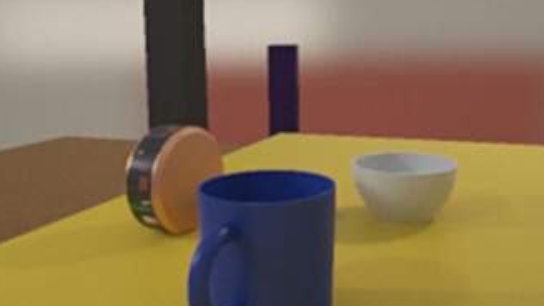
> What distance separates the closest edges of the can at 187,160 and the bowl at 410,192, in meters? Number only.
0.109
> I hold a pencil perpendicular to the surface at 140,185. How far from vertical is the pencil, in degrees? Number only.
84
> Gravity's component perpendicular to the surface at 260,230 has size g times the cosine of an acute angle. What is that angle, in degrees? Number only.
88
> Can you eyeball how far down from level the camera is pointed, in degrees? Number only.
11
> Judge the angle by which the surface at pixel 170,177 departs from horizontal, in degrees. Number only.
89
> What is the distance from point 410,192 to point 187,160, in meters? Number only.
0.176
